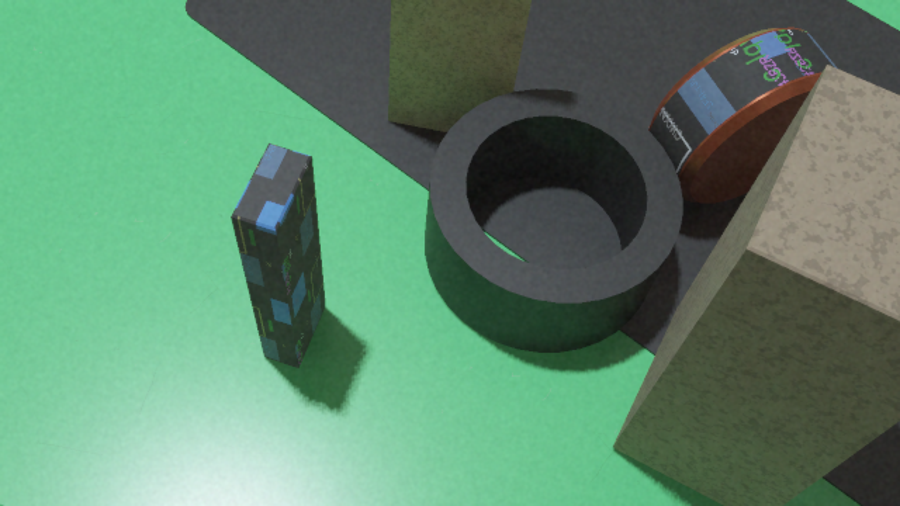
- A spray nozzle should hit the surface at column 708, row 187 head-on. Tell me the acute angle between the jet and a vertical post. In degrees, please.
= 90
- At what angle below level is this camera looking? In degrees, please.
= 60
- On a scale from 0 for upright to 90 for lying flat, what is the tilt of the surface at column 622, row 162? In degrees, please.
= 0
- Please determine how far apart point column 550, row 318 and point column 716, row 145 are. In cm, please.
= 10.1
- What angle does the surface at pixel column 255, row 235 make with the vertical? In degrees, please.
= 0
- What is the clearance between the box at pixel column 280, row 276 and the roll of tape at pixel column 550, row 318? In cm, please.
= 4.8
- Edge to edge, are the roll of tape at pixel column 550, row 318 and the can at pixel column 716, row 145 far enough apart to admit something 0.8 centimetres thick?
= no
